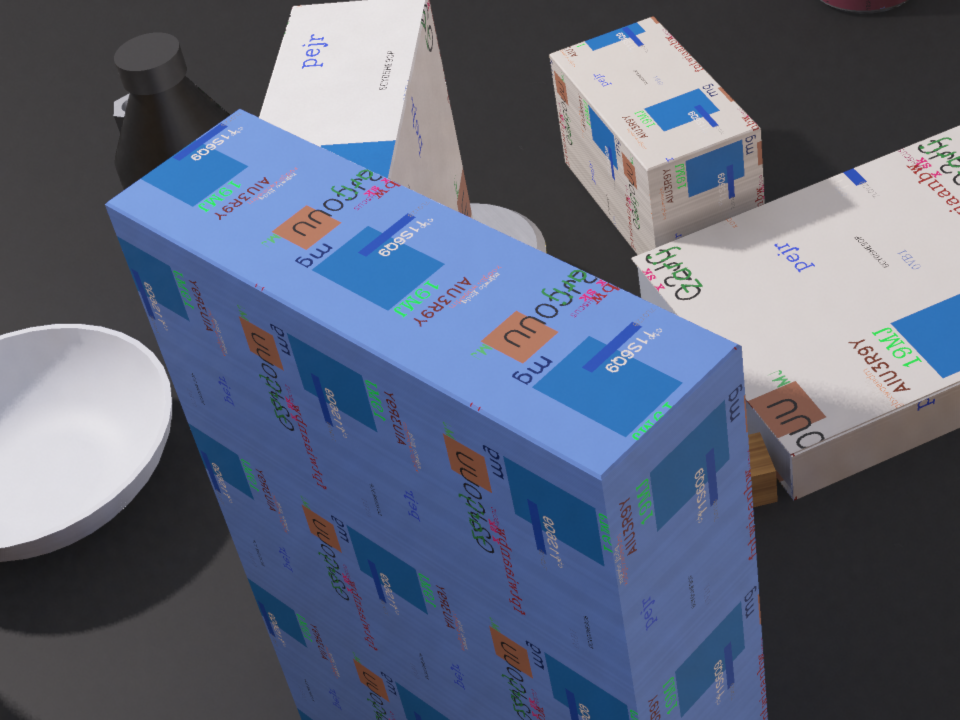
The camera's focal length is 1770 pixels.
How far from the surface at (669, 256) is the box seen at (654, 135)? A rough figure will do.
60 mm
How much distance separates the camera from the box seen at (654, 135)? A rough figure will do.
864 mm
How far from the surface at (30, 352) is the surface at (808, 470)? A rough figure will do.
390 mm
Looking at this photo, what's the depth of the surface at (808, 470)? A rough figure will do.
770 mm
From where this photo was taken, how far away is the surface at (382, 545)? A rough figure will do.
551 mm
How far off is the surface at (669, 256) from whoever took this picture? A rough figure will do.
864 mm
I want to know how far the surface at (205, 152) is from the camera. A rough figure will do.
551 mm
